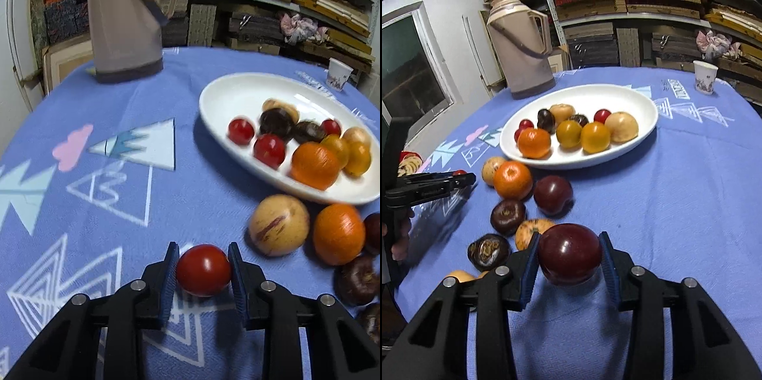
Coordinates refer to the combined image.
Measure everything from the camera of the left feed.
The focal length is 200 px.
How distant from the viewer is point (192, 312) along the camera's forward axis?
0.112 metres

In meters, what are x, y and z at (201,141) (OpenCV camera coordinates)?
(0.013, -0.054, 0.218)

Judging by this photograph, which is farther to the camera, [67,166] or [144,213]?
[67,166]

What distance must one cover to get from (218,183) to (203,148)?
1.93 inches

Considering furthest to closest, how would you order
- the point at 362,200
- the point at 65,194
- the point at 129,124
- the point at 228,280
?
the point at 129,124
the point at 65,194
the point at 362,200
the point at 228,280

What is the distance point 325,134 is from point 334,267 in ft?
0.490

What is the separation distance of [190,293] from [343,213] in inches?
4.60

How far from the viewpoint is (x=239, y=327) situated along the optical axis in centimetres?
10.4

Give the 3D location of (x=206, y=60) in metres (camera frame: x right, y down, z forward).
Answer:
(0.034, -0.323, 0.423)

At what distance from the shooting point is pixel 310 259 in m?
0.131

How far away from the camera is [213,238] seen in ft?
0.480

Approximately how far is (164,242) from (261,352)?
105 mm

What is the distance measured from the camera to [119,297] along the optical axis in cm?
7.1

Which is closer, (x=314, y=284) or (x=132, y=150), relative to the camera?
(x=314, y=284)

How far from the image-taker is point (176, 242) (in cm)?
14.5

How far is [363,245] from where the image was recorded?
0.410 ft

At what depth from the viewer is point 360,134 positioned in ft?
0.567

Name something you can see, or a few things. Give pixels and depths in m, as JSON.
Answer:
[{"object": "blue table", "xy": [170, 84], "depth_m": 0.328}]
